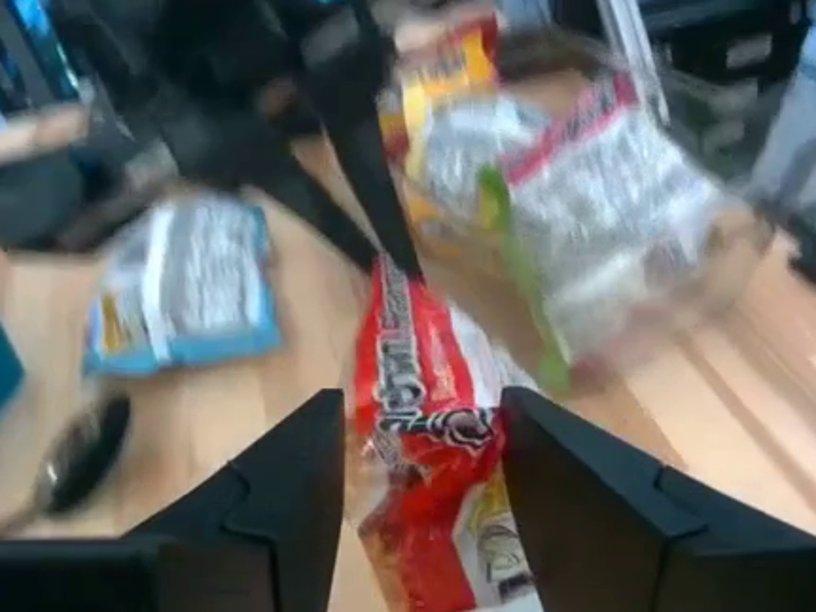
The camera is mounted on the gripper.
Tell me how far the end effector's fingertips are from the small packet near (184, 304). -> 25.8 cm
How far off are the gripper fingertips from the red ramen packet near (428, 503)? -> 1.5 cm
